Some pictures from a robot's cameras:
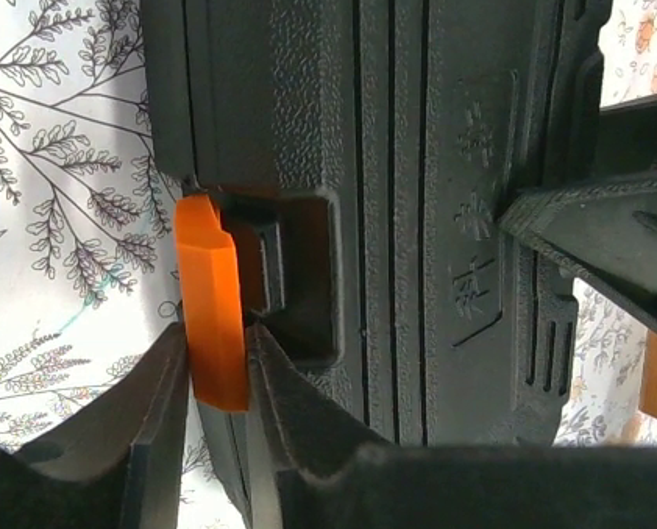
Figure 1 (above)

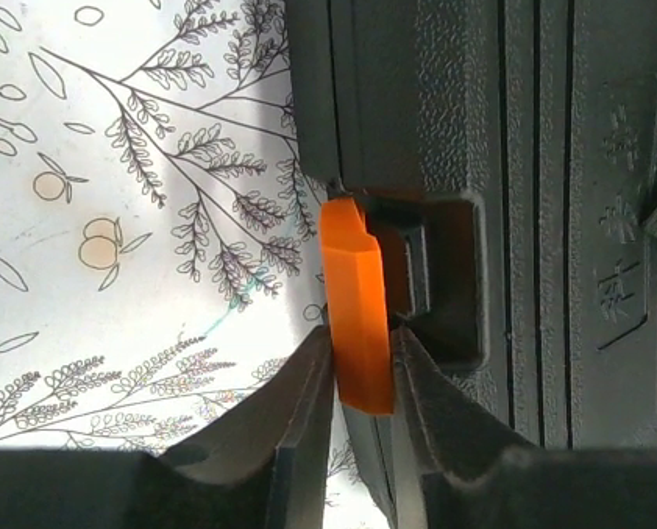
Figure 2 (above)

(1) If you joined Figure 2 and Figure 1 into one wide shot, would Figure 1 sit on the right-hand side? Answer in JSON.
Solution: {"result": "yes"}
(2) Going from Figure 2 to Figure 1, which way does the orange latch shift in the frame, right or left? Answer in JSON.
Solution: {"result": "left"}
